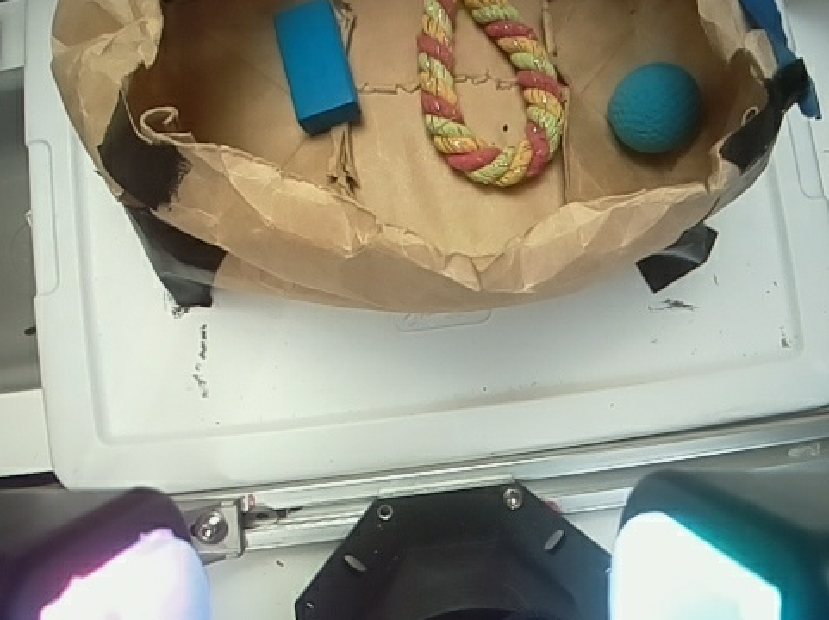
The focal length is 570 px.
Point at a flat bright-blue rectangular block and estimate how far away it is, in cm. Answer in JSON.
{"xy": [316, 62], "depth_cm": 26.7}
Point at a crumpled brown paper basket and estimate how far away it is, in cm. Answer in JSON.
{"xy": [381, 238], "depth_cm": 15.6}
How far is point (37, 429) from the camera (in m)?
0.301
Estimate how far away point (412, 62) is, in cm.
28.4
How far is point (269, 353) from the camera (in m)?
0.280
